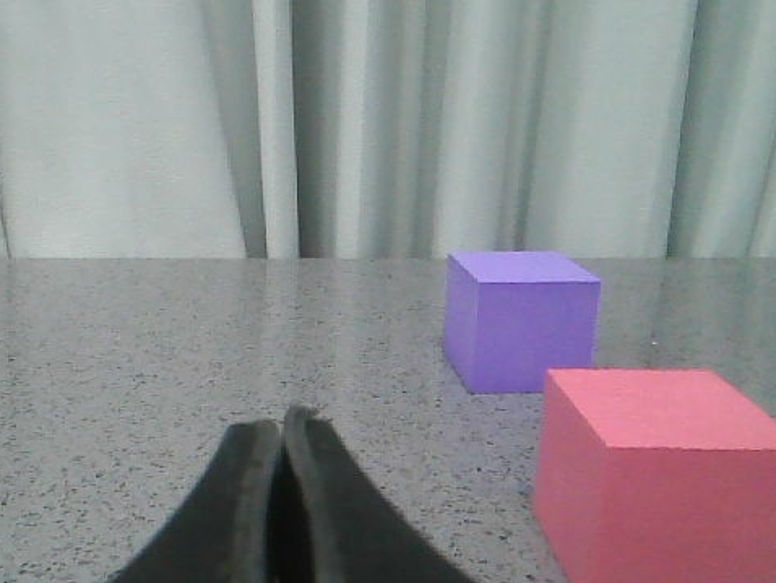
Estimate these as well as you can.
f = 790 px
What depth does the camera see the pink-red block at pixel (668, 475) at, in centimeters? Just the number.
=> 23.7
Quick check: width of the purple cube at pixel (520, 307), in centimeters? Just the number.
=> 8.1
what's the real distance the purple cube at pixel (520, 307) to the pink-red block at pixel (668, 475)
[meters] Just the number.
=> 0.166
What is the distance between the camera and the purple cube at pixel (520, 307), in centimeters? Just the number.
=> 39.6
